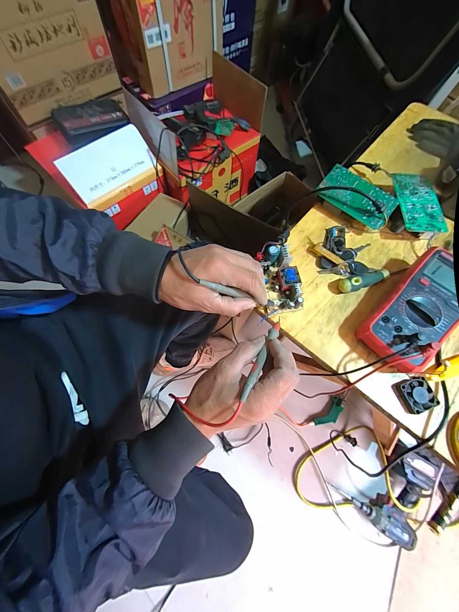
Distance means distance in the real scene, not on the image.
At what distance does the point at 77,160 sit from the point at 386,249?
0.839 m

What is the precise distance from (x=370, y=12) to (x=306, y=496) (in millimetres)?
1526

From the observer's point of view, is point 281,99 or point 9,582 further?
point 281,99

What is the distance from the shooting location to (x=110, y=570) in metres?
0.226

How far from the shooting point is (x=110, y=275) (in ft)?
0.922

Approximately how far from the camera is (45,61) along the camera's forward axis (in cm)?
73.4

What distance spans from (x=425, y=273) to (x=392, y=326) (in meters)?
0.097

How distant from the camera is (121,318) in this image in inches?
15.93

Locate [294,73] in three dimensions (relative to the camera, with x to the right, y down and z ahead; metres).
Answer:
(0.303, -1.089, 1.157)

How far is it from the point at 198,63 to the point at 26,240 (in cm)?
101.0

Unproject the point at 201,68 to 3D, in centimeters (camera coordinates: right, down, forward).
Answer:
(-10.3, -86.3, 89.9)

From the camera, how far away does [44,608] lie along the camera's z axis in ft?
0.648

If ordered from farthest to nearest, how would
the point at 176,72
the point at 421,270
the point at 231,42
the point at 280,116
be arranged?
1. the point at 280,116
2. the point at 231,42
3. the point at 176,72
4. the point at 421,270

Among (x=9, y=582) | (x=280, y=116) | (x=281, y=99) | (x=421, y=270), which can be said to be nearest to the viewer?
(x=9, y=582)

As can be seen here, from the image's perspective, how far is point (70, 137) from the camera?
2.546 feet

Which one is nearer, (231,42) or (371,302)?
(371,302)

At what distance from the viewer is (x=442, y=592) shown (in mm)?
655

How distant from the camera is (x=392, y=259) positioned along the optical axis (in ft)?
1.342

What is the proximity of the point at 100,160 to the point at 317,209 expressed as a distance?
68.2cm

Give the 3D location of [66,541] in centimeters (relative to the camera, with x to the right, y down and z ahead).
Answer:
(-14.4, 20.8, 21.3)

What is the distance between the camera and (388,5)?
758mm

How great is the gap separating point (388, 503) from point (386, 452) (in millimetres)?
140

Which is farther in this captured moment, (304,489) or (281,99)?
(281,99)
